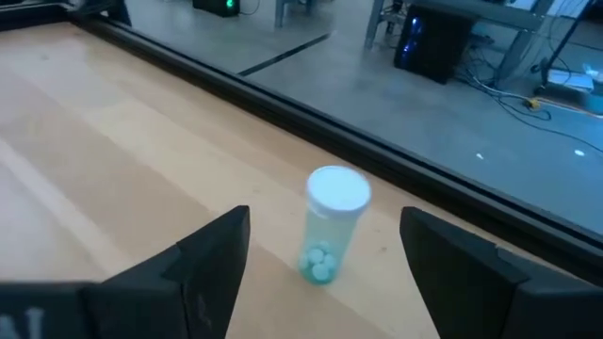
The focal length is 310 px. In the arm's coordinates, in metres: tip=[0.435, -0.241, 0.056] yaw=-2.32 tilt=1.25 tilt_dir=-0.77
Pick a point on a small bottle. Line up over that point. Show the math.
Small bottle: pixel (337, 187)
Going straight down, the gripper lands at: (316, 306)
Error right in the image: about 0.004 m
Error up in the image: about 0.021 m
Image right, in the arm's axes = (cos(yaw), sin(yaw)) = (cos(-2.32), sin(-2.32)) = (-0.681, -0.732)
Image up, in the arm's axes = (-sin(yaw), cos(yaw)) = (0.732, -0.681)
Move = error right * image right + error up * image up = 0.004 * (-0.681, -0.732) + 0.021 * (0.732, -0.681) = (0.013, -0.017) m
Target = tip + move = (0.435, -0.241) + (0.013, -0.017) = (0.448, -0.258) m
Distance to move = sqrt(0.013^2 + (-0.017)^2) = 0.021 m
Lined up already (within 0.02 m)? 0.021 >= 0.02, so no
